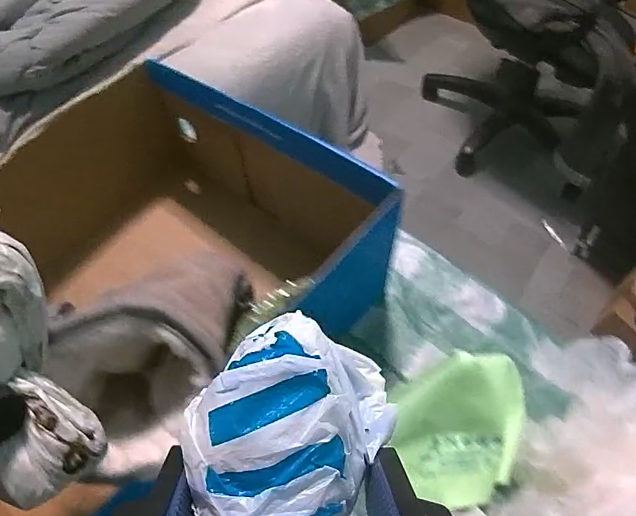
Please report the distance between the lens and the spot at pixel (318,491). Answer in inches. The depth is 3.6 inches.
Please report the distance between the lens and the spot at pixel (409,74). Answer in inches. The depth is 62.9 inches.
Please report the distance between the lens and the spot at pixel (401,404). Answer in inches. The depth is 9.8 inches.
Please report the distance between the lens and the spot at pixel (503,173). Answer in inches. The depth is 52.6 inches.
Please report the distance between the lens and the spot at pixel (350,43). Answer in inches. The depth is 44.3 inches.
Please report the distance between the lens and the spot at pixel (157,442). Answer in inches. The depth is 6.8 inches.
